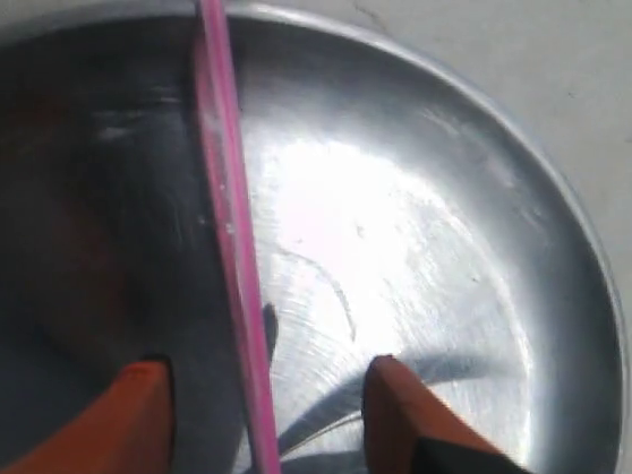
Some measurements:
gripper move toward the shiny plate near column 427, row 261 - 0.04m to the right / 0.02m up / 0.04m forward.
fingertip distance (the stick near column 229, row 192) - 0.05m.
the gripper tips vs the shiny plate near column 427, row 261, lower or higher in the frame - Lower.
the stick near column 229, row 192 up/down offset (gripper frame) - 0.04m up.
